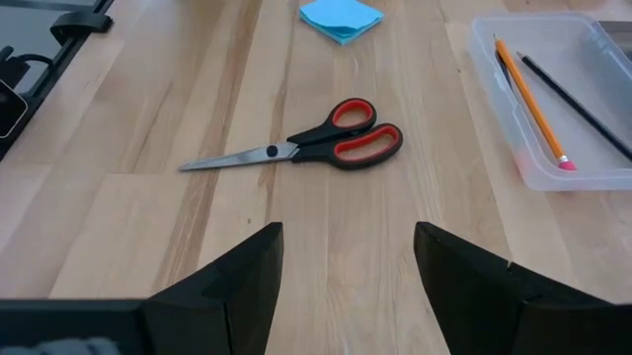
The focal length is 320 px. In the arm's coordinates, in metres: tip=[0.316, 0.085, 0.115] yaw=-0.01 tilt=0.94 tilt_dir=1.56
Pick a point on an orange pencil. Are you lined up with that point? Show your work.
Orange pencil: at (556, 146)
Going straight down, the gripper lands at: (330, 310)
Error right in the image ≈ 0.207 m
Error up in the image ≈ 0.139 m
Image right, in the arm's axes = (cos(yaw), sin(yaw)) = (cos(-0.01), sin(-0.01)) = (1.000, -0.010)
Image up, in the arm's axes = (-sin(yaw), cos(yaw)) = (0.010, 1.000)
Move = error right × image right + error up × image up = 0.207 × (1.000, -0.010) + 0.139 × (0.010, 1.000) = (0.208, 0.137) m
Goal = tip + move = (0.316, 0.085) + (0.208, 0.137) = (0.524, 0.222) m
Length of the move = √(0.208² + 0.137²) = 0.249 m
Lined up (within 0.02 m)? 0.249 ≥ 0.02, so no
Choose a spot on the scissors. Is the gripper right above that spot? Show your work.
Scissors: at (319, 144)
Going straight down, the gripper lands at: (330, 310)
Error right in the image ≈ -0.008 m
Error up in the image ≈ 0.136 m
Image right, in the arm's axes = (cos(yaw), sin(yaw)) = (cos(-0.01), sin(-0.01)) = (1.000, -0.010)
Image up, in the arm's axes = (-sin(yaw), cos(yaw)) = (0.010, 1.000)
Move = error right × image right + error up × image up = -0.008 × (1.000, -0.010) + 0.136 × (0.010, 1.000) = (-0.007, 0.136) m
Goal = tip + move = (0.316, 0.085) + (-0.007, 0.136) = (0.309, 0.221) m
Length of the move = √((-0.007)² + 0.136²) = 0.136 m
Lined up (within 0.02 m)? 0.136 ≥ 0.02, so no
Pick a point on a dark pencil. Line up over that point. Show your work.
Dark pencil: at (602, 131)
Going straight down, the gripper lands at: (330, 310)
Error right in the image ≈ 0.264 m
Error up in the image ≈ 0.162 m
Image right, in the arm's axes = (cos(yaw), sin(yaw)) = (cos(-0.01), sin(-0.01)) = (1.000, -0.010)
Image up, in the arm's axes = (-sin(yaw), cos(yaw)) = (0.010, 1.000)
Move = error right × image right + error up × image up = 0.264 × (1.000, -0.010) + 0.162 × (0.010, 1.000) = (0.266, 0.159) m
Goal = tip + move = (0.316, 0.085) + (0.266, 0.159) = (0.582, 0.244) m
Length of the move = √(0.266² + 0.159²) = 0.310 m
Already lined up (within 0.02 m)? 0.310 ≥ 0.02, so no
